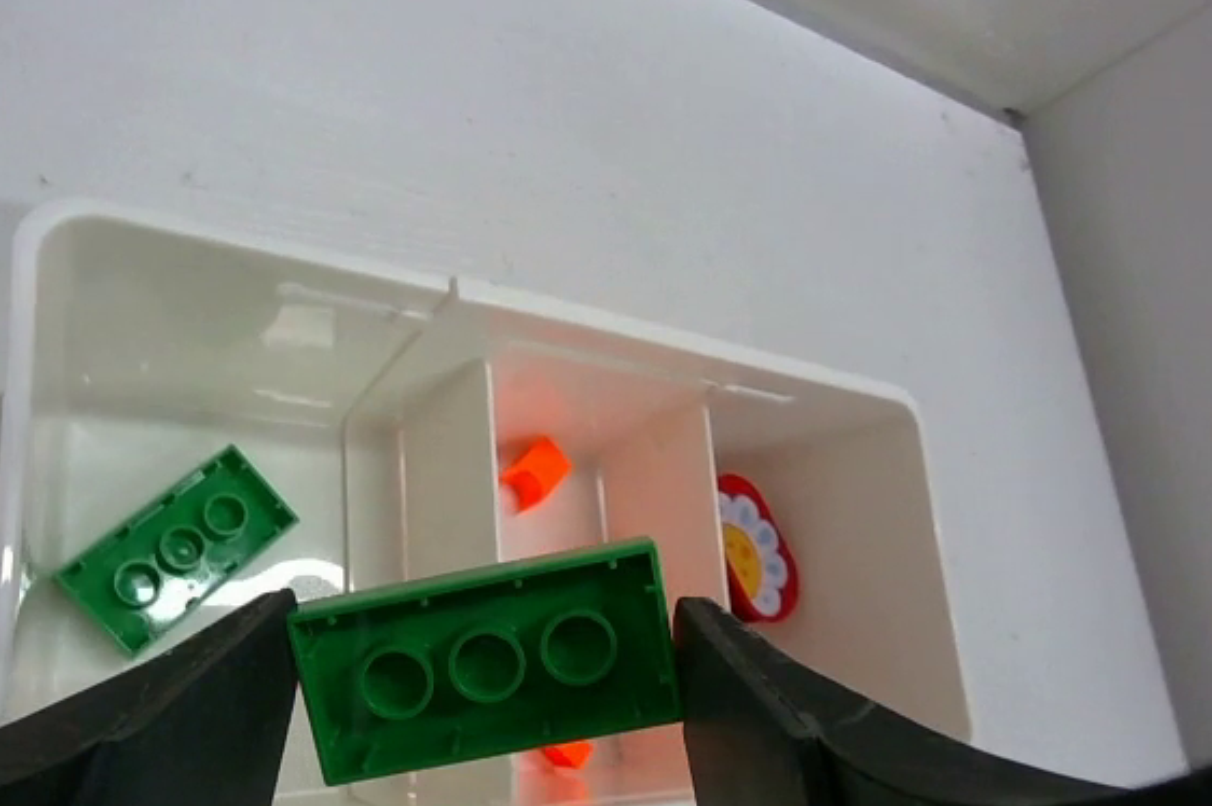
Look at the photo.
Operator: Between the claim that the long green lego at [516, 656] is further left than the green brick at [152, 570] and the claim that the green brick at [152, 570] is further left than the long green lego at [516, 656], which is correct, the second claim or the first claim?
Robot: the second claim
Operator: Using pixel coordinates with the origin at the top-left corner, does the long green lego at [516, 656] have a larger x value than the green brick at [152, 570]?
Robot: yes
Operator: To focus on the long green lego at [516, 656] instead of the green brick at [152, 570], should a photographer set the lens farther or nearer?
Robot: nearer
